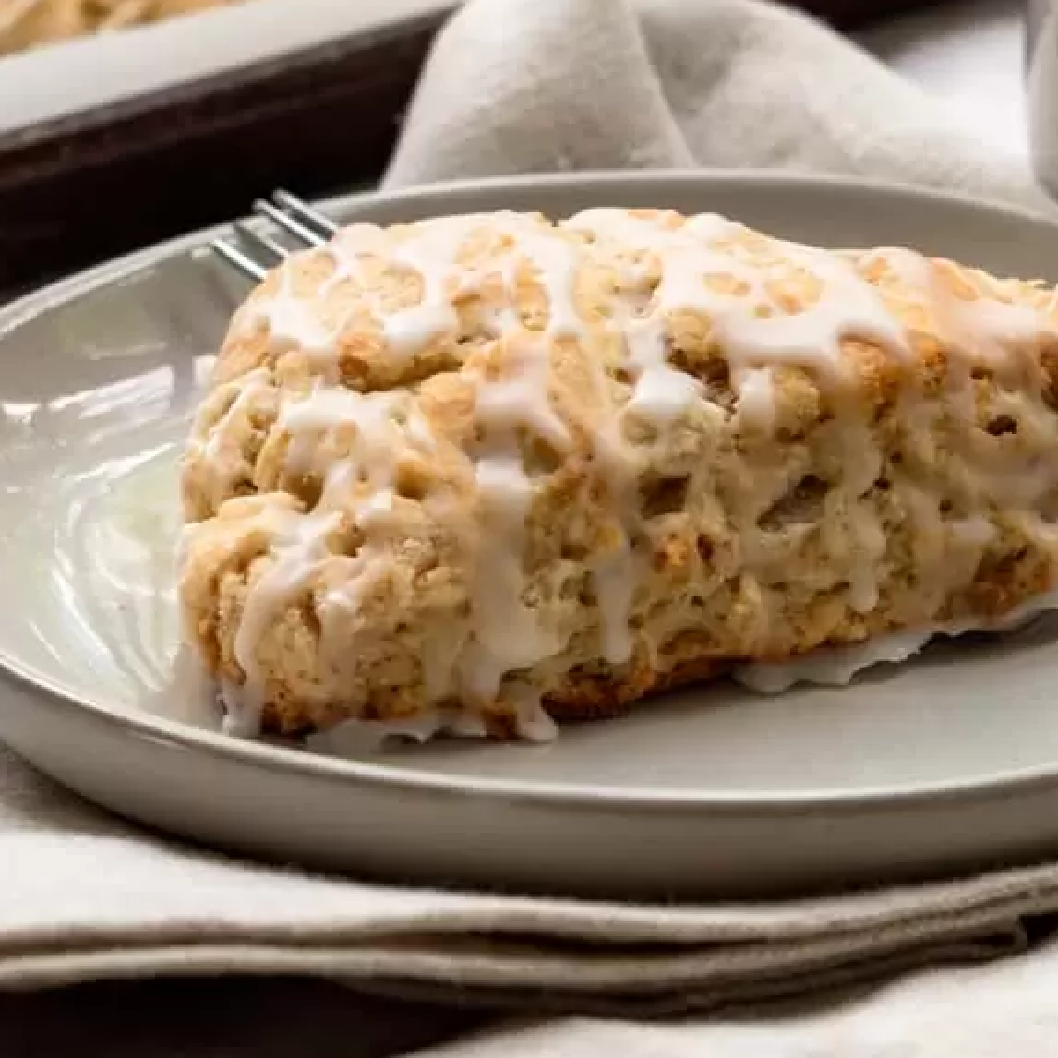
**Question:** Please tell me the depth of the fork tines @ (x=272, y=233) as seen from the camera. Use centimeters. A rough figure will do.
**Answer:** 58 cm

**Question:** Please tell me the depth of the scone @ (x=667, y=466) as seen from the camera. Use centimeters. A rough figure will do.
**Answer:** 48 cm

